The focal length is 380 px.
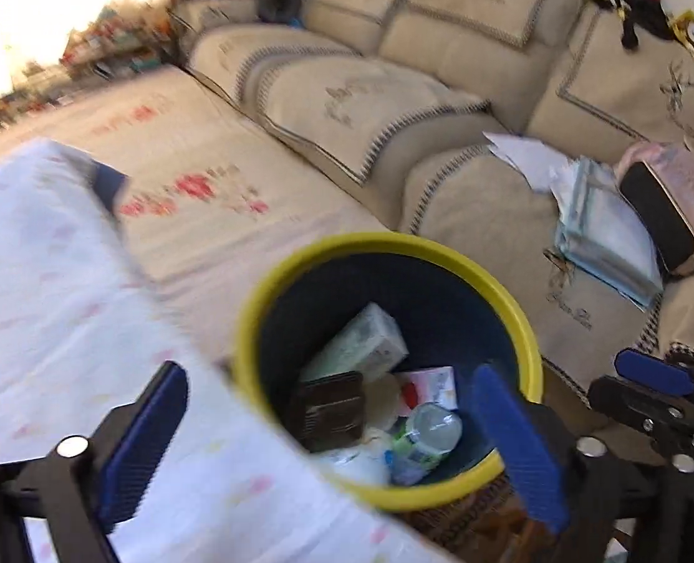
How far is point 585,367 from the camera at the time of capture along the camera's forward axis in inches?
25.60

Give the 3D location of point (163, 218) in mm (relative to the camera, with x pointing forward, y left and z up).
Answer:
(1013, 529, 181)

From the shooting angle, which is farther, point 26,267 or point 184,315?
point 184,315

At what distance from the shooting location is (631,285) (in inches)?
24.22

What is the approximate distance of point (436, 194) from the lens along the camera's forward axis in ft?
2.75

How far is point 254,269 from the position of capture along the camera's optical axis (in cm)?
92.4

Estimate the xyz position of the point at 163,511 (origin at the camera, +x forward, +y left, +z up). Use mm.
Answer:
(140, 83, -108)

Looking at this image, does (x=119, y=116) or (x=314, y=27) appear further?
(x=314, y=27)

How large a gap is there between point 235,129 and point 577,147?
1.24m

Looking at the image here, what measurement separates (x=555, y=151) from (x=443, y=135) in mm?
373

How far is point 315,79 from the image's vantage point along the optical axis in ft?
3.61

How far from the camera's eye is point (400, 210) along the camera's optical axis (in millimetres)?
976

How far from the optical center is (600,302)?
0.64m

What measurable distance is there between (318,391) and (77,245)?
0.748 ft

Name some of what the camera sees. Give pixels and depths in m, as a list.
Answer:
- pale carton (361, 347): 0.344 m
- plastic bottle (424, 441): 0.310 m
- bin (395, 255): 0.346 m
- dark box (327, 410): 0.302 m
- sofa (455, 117): 1.002 m

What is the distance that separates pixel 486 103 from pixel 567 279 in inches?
29.10

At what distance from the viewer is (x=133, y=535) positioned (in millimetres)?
128

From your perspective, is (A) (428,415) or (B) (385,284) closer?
(A) (428,415)
